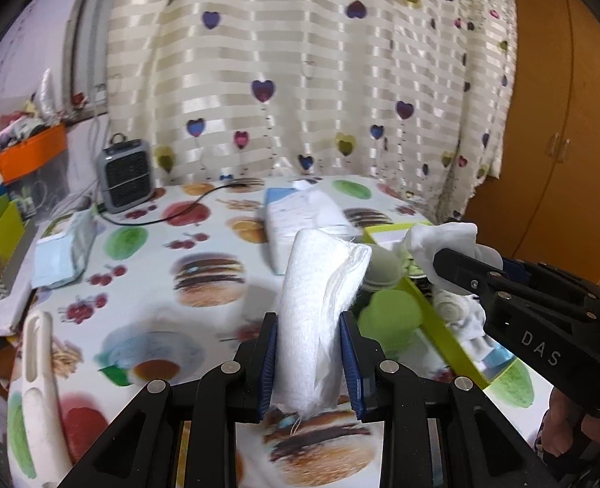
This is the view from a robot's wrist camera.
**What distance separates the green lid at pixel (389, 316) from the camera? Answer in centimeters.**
It's 20.0 centimeters away.

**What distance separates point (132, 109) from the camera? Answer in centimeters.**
It's 39.2 centimeters away.

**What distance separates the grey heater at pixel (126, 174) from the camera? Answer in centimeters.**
It's 37.6 centimeters away.

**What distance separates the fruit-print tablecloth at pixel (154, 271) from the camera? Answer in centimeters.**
It's 29.2 centimeters away.

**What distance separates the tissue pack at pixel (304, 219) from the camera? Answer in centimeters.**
It's 29.6 centimeters away.

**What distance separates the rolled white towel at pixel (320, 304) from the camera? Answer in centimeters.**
It's 11.5 centimeters away.

